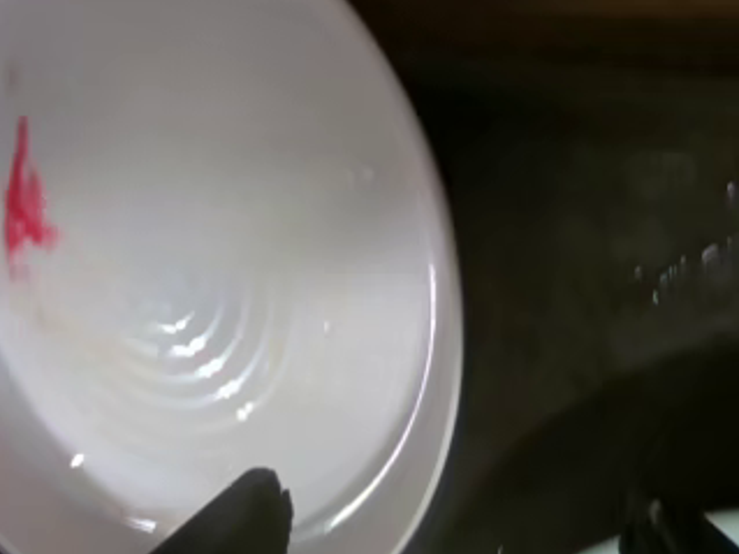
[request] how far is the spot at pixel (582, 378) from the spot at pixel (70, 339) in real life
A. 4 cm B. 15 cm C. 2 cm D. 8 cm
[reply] B
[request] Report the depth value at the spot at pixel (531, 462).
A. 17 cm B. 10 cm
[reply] A
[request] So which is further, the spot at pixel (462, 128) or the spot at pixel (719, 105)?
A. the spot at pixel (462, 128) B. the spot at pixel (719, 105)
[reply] A
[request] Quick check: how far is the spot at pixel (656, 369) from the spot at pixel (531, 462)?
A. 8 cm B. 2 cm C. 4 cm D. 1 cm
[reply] C
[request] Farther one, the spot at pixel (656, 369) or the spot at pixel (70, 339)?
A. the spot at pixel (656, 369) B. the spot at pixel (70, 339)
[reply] B
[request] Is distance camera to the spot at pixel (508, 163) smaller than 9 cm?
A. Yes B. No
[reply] B
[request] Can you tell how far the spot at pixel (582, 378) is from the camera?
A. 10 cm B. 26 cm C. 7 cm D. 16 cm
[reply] D
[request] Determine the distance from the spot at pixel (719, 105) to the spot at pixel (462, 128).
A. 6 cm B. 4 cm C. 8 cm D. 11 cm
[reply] A
